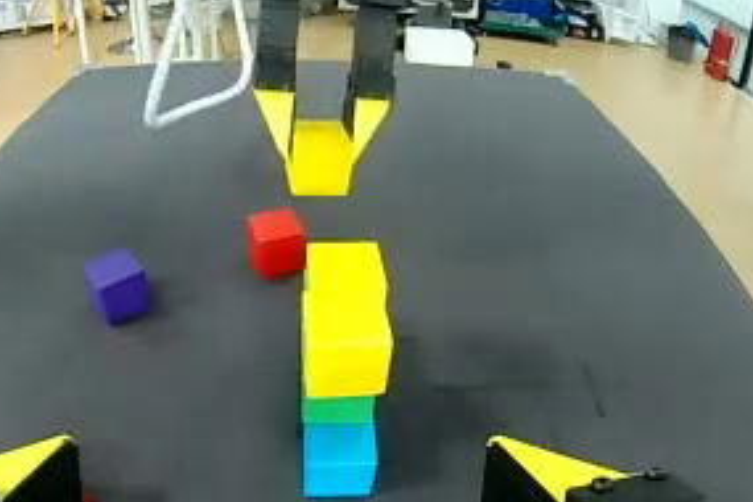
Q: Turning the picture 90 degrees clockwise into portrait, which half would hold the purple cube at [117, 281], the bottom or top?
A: top
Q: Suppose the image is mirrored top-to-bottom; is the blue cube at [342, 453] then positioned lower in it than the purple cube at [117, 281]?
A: no
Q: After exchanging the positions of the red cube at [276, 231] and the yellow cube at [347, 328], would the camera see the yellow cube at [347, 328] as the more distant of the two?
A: yes
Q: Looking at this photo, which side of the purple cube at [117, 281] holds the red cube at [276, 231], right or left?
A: right
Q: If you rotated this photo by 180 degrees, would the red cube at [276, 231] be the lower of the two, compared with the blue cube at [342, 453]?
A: yes
